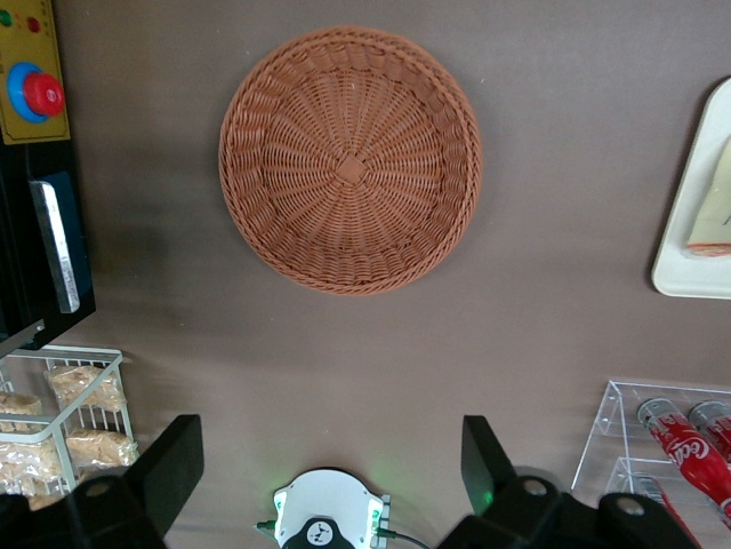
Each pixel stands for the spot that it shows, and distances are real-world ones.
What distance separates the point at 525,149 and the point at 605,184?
0.357 feet

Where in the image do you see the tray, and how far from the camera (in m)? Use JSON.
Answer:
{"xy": [685, 269], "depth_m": 0.561}

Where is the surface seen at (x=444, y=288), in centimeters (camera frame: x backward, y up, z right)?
(-59.7, -1.1, 10.2)

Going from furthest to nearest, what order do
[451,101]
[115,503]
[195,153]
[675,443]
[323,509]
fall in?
[323,509], [675,443], [195,153], [451,101], [115,503]

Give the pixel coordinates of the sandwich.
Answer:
[716,205]

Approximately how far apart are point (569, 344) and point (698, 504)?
38.8 centimetres

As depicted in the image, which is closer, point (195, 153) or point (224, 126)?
point (224, 126)

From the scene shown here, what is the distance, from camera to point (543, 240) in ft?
1.847

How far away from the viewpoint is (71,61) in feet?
1.665

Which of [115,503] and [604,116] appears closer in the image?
[115,503]

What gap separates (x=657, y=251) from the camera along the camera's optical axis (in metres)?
0.561

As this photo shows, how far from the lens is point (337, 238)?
1.861ft

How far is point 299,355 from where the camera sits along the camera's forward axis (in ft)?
2.132

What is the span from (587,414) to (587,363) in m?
0.093

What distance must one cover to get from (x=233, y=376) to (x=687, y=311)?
646 mm

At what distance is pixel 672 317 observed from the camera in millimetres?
596

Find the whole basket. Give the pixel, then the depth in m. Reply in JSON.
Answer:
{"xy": [348, 159], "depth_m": 0.525}

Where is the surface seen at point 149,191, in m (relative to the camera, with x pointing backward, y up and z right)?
(-0.564, 0.114, -0.281)

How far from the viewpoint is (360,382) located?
66.4 centimetres

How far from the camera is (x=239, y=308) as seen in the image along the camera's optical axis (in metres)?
0.623
